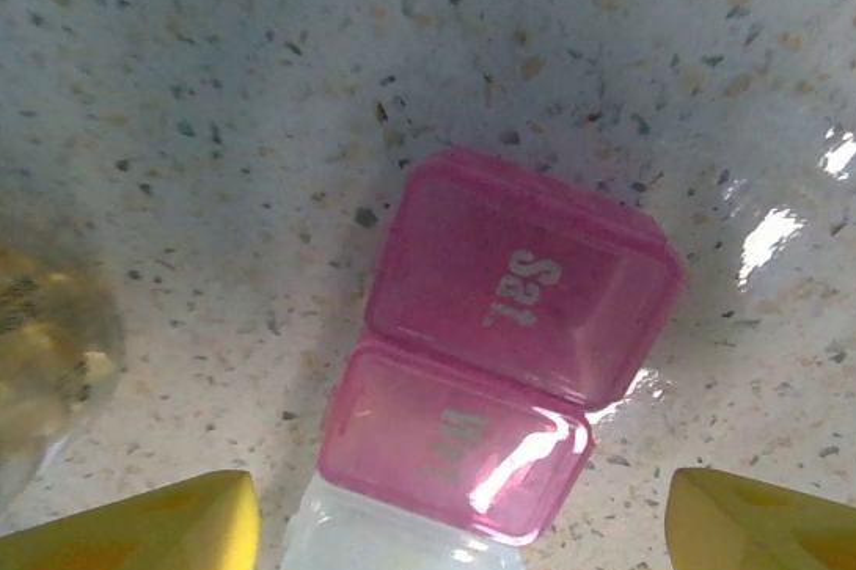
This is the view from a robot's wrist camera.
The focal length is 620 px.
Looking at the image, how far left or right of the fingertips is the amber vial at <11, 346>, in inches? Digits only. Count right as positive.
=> -2.9
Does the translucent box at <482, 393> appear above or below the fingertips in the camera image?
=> Above
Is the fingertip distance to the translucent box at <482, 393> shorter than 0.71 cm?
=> Nope
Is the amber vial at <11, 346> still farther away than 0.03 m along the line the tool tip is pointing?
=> Nope
